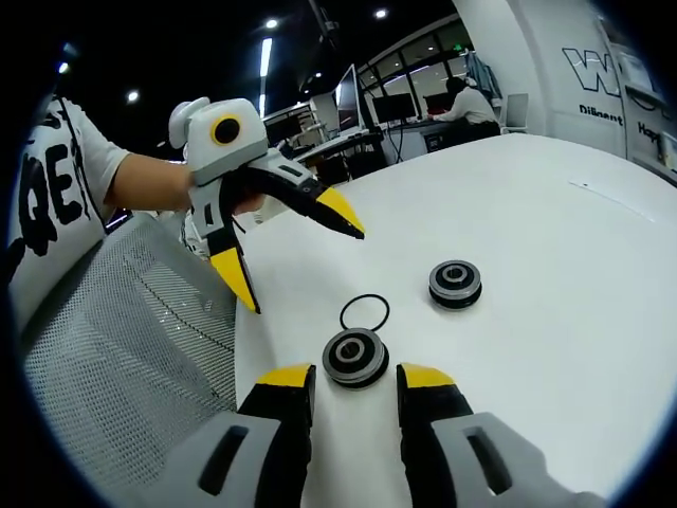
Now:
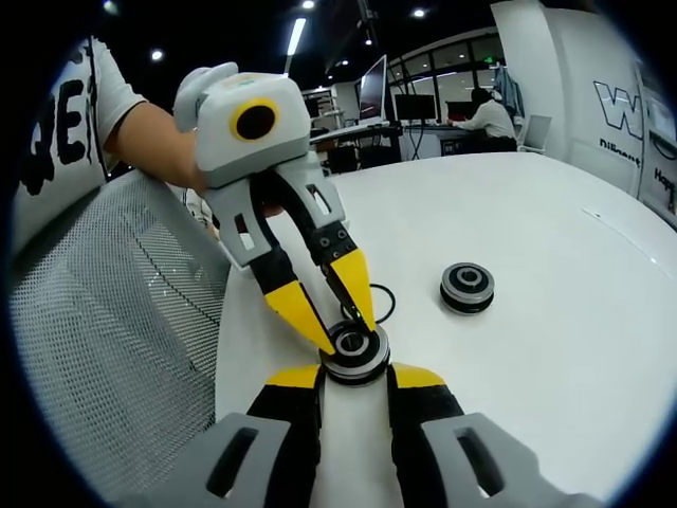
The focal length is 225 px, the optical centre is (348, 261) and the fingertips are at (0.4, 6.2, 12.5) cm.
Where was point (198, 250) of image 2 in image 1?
[202, 282]
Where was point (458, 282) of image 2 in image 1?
[444, 280]
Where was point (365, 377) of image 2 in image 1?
[364, 380]
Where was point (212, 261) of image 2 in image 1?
[217, 292]
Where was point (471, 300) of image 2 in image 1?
[459, 295]
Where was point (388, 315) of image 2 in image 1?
[384, 322]
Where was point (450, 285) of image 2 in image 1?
[437, 285]
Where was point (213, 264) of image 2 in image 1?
[219, 294]
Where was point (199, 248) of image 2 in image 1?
[203, 280]
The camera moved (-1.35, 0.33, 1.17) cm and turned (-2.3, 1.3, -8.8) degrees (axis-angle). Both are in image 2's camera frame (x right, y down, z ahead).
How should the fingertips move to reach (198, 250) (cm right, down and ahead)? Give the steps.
In image 1: (202, 282)
Lens distortion: too large to triangulate
Depth ~ 23.1 cm
Right of the camera ~ -18.4 cm
Down from the camera ~ -1.4 cm
From the fingertips = (right, down, depth) - fingertips = (-18.4, -1.4, 23.1) - (0.4, 6.2, 12.5) = (-18.8, -7.6, 10.6) cm
Is that point where the fingertips would close? no
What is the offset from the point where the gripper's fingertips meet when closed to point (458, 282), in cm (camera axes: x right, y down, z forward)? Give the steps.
In image 1: (444, 280)
Lens distortion: too large to triangulate
Depth ~ 14.7 cm
Right of the camera ~ 7.8 cm
Down from the camera ~ 1.5 cm
From the fingertips = (right, down, depth) - fingertips = (7.8, 1.5, 14.7) - (0.4, 6.2, 12.5) = (7.4, -4.7, 2.2) cm
Is that point where the fingertips would close? no
